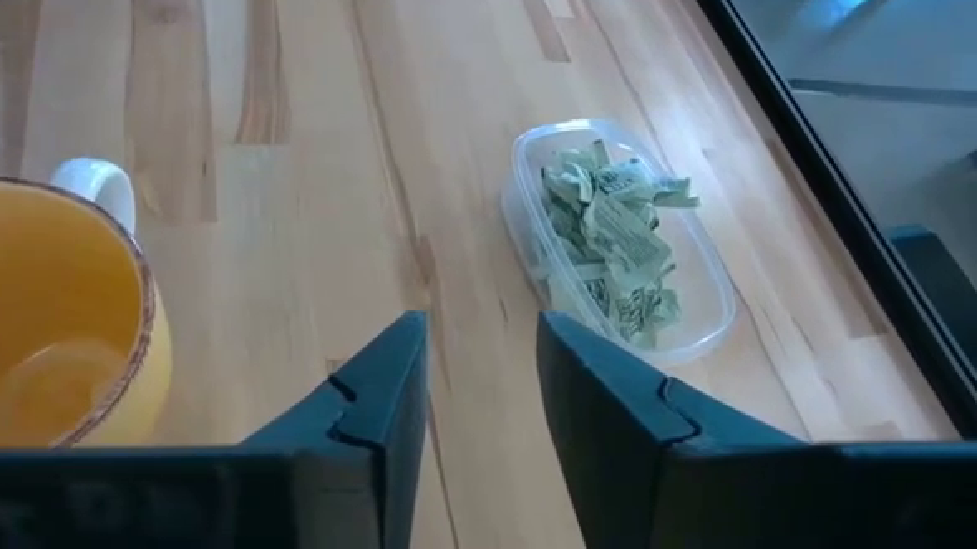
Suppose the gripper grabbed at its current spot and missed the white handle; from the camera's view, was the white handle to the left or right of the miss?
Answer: left
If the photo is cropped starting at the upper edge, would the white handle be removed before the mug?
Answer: yes
